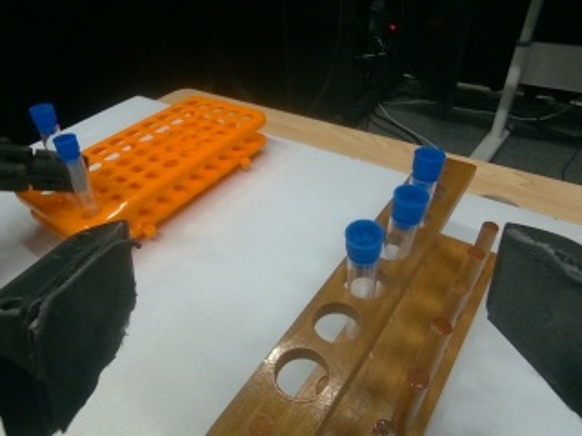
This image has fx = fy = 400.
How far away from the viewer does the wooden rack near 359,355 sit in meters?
roughly 0.171 metres
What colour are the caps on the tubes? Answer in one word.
Blue
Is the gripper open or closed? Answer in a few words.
It is open.
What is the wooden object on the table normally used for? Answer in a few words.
Holding test tubes upright
